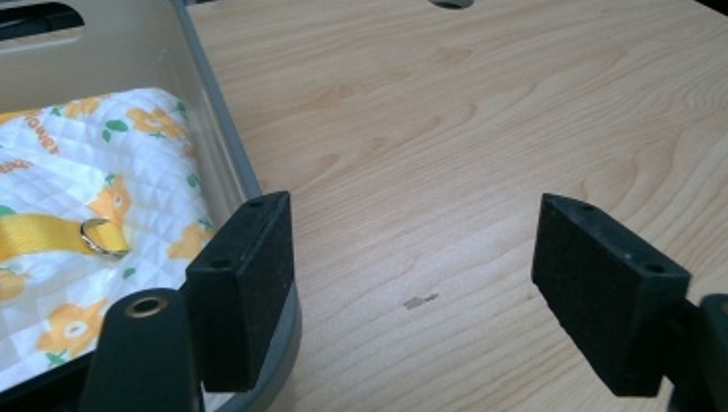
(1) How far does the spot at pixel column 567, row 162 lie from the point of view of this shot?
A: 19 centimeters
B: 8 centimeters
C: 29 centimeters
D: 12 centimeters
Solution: C
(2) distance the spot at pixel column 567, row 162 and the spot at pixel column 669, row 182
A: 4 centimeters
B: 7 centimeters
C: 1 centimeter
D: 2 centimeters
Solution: B
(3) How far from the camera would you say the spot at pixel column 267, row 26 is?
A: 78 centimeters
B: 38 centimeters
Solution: B
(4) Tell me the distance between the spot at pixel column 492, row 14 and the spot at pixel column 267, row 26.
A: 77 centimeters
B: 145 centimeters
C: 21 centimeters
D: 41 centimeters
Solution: C
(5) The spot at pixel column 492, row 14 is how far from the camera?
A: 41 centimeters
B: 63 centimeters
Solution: A
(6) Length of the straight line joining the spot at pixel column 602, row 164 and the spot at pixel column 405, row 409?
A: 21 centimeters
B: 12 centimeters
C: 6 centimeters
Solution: A
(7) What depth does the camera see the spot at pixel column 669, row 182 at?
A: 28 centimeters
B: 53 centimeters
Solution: A
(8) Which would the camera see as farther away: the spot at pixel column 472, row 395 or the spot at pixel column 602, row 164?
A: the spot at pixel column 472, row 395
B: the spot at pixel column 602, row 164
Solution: B
